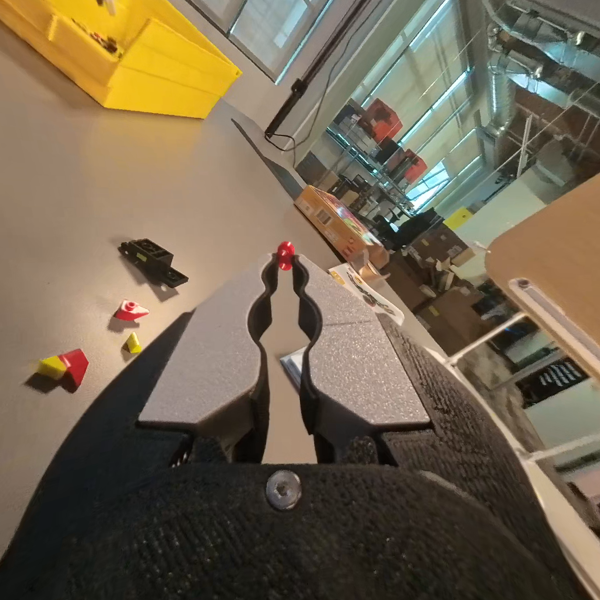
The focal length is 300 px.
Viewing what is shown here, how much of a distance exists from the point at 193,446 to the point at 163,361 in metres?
0.026

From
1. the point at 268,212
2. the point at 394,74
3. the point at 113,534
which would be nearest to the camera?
the point at 113,534

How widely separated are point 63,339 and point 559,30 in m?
4.295

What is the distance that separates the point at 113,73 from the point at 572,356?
0.568 metres

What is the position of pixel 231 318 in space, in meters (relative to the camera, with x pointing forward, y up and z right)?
(0.094, -0.005, -0.022)

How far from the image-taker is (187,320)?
0.092m

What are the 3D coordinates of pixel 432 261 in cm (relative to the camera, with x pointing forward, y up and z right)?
(283.5, 37.7, 123.5)

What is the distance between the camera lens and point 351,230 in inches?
20.22

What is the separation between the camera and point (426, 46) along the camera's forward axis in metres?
3.819

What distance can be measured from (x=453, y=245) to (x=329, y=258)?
3891 mm

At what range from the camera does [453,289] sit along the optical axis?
8.790 ft

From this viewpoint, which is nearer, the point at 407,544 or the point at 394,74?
the point at 407,544

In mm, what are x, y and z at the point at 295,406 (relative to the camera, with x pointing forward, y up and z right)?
(213, -73, -4)

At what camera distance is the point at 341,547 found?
0.046 m

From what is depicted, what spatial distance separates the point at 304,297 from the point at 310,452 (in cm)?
13.5

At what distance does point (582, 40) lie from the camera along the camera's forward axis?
256.9 centimetres

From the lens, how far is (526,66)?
333.4 centimetres

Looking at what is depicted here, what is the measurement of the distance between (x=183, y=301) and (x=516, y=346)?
614.5cm

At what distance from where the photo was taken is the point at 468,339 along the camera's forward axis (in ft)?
8.446

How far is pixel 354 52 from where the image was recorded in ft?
9.275

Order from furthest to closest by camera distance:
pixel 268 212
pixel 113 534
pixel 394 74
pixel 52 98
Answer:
pixel 394 74 → pixel 268 212 → pixel 52 98 → pixel 113 534

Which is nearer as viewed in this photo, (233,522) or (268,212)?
(233,522)

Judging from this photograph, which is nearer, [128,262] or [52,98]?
[128,262]
